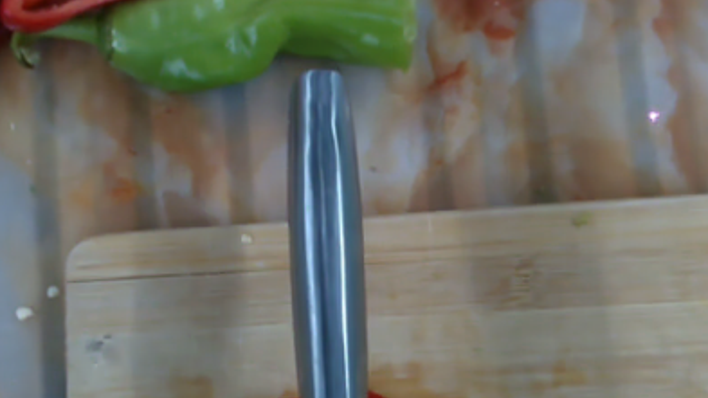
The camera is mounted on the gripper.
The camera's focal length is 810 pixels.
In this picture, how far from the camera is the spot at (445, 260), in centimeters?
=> Its depth is about 30.6 cm.
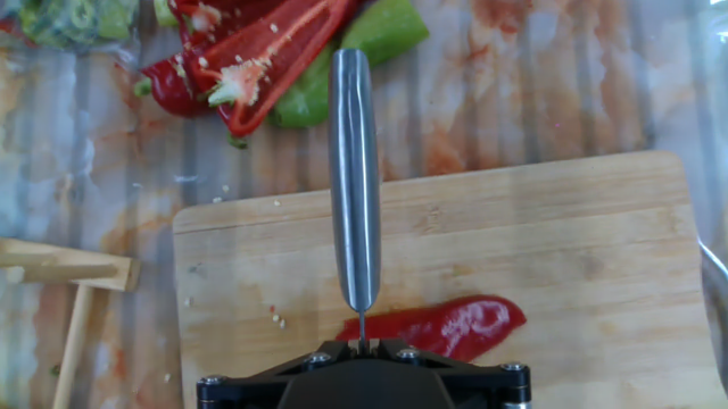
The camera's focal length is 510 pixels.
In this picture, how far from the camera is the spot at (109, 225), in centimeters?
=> Its depth is about 36.2 cm.
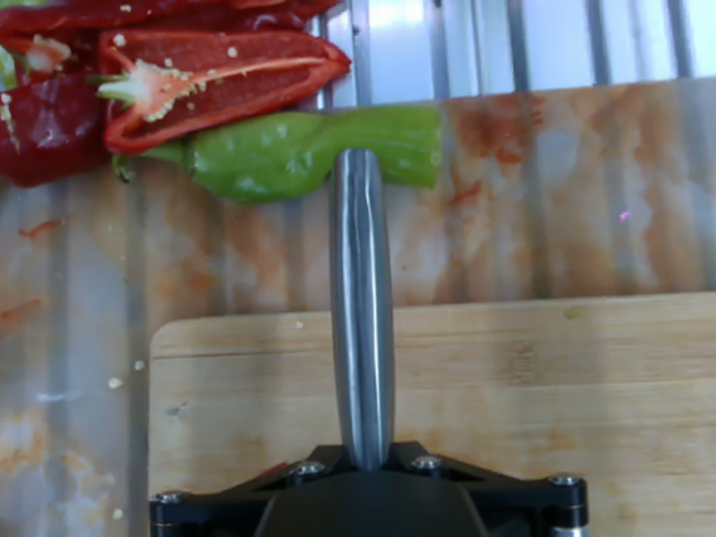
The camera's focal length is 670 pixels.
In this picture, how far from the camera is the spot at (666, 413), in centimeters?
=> Its depth is about 29.6 cm.
